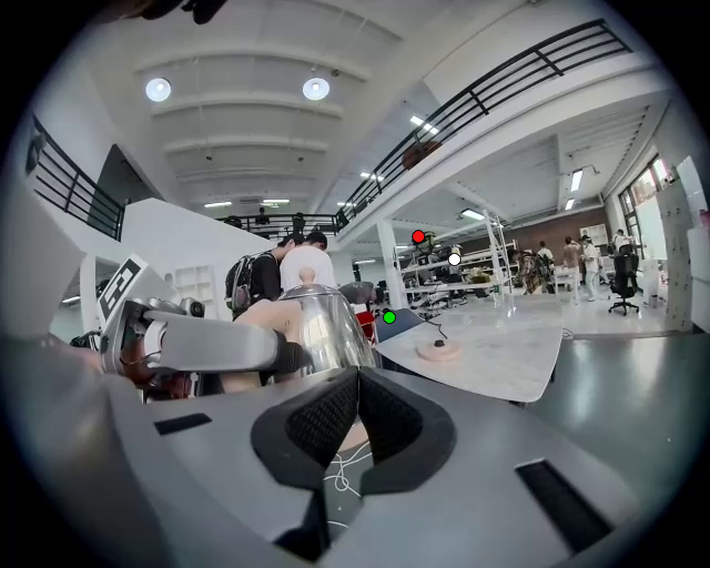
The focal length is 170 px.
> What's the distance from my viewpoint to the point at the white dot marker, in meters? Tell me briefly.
Approximately 2.34 meters.
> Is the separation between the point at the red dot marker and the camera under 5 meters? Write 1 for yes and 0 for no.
1
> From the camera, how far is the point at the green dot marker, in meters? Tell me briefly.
Looks like 1.04 meters.
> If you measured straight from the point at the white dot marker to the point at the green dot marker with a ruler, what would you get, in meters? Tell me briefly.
Somewhere around 1.92 meters.
